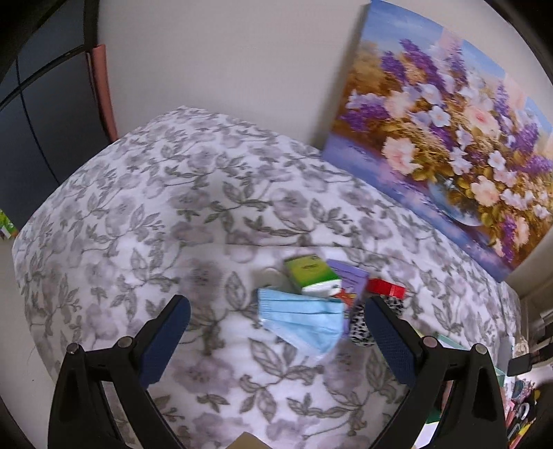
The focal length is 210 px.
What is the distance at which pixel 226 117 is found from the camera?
507 millimetres

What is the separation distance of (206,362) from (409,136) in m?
0.477

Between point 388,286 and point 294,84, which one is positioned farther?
point 294,84

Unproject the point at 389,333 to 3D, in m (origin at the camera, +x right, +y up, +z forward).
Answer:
(0.051, -0.043, 0.078)

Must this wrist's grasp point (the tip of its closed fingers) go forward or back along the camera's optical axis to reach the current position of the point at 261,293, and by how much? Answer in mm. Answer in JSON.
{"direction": "forward", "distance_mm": 93}

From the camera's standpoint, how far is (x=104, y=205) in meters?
0.302

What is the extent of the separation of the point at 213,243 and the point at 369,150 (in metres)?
0.338

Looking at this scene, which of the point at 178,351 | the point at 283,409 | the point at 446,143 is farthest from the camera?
the point at 446,143

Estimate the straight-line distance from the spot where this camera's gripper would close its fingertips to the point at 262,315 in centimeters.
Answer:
10.0

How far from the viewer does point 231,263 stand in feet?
0.908

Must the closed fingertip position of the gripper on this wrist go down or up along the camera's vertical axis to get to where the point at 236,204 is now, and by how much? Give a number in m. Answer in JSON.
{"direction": "up", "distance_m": 0.088}

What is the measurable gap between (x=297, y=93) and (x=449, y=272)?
1.667 ft

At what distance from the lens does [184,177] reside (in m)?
0.359

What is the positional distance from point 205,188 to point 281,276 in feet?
0.664

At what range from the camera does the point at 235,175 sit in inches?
14.71

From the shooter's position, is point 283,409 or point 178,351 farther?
point 178,351

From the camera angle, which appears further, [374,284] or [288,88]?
[288,88]

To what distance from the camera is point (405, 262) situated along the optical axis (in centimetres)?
29.8

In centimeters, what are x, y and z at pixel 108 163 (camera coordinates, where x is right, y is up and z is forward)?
(-40.3, 17.9, 36.9)

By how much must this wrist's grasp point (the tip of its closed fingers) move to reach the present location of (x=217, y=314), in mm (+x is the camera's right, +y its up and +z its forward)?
(-70, -58, 106)

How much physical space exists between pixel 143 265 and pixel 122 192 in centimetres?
17.9

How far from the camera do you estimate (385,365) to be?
8.54 inches

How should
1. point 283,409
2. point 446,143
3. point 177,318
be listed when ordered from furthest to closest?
point 446,143 → point 283,409 → point 177,318

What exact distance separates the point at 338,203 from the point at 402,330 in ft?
1.036

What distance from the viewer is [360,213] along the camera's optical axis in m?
0.359

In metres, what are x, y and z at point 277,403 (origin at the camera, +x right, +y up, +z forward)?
(0.002, -0.187, 0.185)

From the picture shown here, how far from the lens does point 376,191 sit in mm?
401
